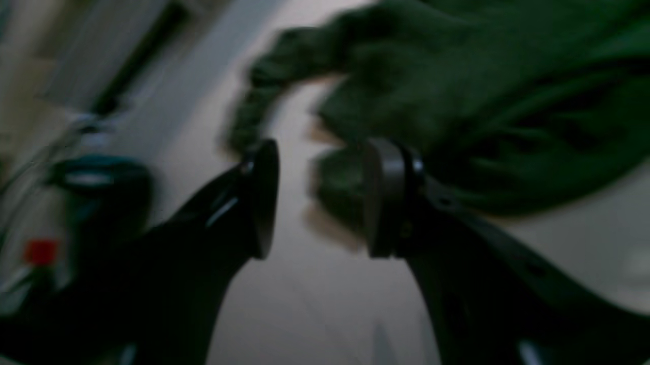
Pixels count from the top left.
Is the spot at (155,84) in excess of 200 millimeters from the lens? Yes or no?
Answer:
Yes
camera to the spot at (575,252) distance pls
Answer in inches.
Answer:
The spot at (575,252) sits about 7.8 inches away.
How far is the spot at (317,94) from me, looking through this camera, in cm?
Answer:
Roughly 28.9 centimeters from the viewpoint.
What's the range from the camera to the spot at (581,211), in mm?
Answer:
Roughly 200 millimeters.
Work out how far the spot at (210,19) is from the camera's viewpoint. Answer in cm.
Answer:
Approximately 36.0 centimeters.
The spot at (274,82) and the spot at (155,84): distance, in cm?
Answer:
My estimate is 20.8 centimeters.
